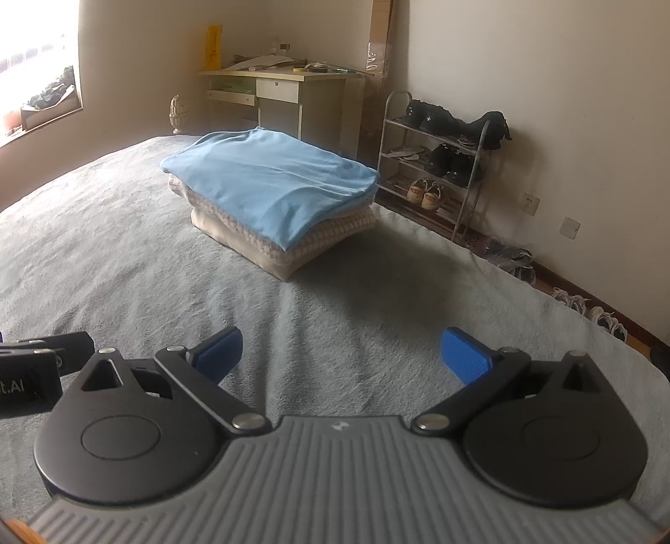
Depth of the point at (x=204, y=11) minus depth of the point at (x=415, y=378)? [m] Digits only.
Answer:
1.06
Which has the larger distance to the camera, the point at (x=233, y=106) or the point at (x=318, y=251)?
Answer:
point at (x=233, y=106)
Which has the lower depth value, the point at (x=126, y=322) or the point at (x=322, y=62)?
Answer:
point at (x=126, y=322)
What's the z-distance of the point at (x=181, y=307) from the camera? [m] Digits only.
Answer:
0.36
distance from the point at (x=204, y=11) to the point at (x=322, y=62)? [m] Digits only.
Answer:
0.88
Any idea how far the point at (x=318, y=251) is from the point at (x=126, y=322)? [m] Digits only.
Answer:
0.27
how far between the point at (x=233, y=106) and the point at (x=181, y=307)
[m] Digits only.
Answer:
1.59
